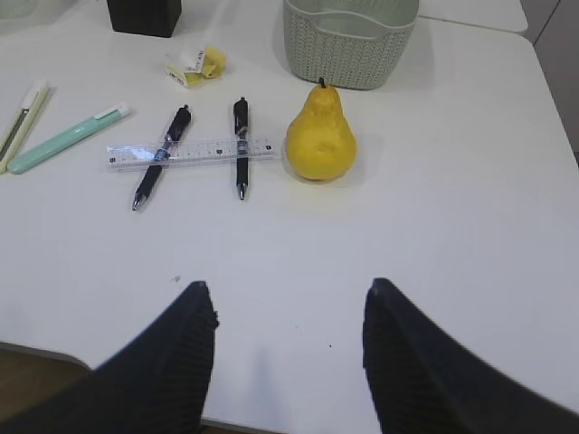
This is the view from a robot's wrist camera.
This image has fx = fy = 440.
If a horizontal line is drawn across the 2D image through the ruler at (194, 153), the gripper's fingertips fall below it.
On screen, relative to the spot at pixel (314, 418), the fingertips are higher.
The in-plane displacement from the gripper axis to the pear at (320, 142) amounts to 3.6 cm right and 4.6 cm down.
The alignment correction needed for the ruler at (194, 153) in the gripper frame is 8.6 cm left and 6.6 cm down.
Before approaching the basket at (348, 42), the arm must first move 7.5 cm right and 2.9 cm up.
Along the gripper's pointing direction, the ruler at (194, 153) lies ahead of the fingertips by 32.1 cm.
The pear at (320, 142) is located 29.4 cm from the end effector's fingertips.
